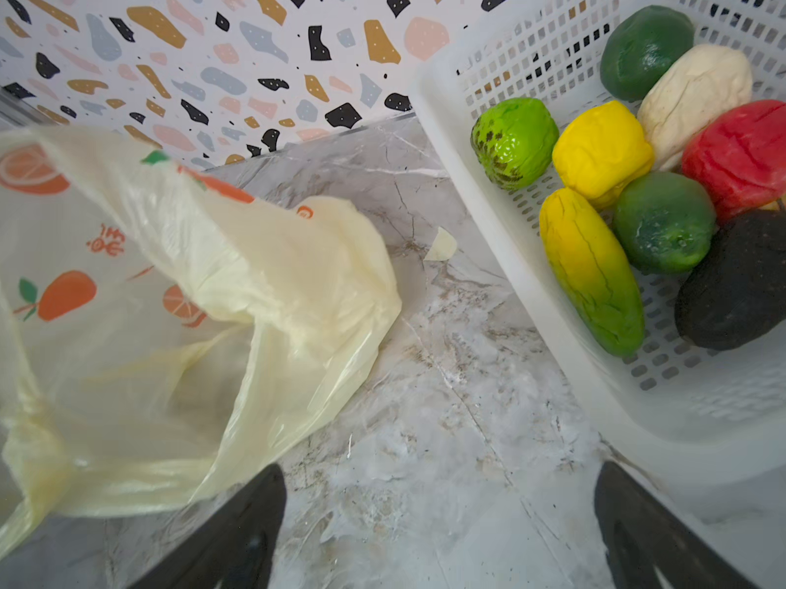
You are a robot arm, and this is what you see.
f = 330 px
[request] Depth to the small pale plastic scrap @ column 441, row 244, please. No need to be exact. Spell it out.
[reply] thirty-four centimetres
